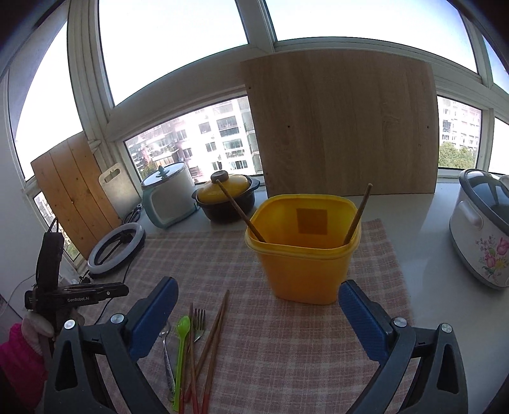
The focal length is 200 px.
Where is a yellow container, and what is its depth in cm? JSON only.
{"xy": [302, 264], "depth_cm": 22.0}
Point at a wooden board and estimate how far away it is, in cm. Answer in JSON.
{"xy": [340, 127], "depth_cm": 42.2}
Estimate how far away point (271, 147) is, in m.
0.493
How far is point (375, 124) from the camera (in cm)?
39.0
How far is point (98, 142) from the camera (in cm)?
57.4
